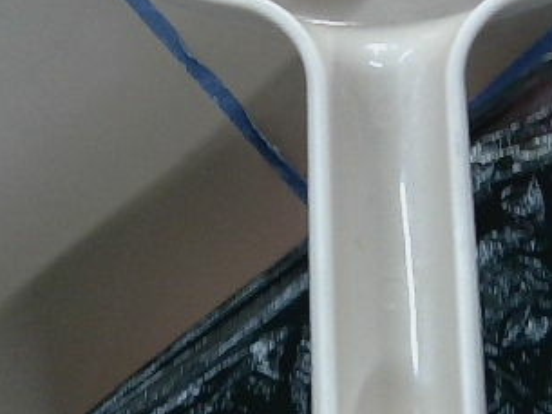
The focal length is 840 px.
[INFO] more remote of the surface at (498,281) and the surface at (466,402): The surface at (498,281).
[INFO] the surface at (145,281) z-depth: 45.4 cm.
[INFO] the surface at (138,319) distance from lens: 45.3 cm.
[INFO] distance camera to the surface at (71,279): 45.5 cm.
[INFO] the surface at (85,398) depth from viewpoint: 45.3 cm.
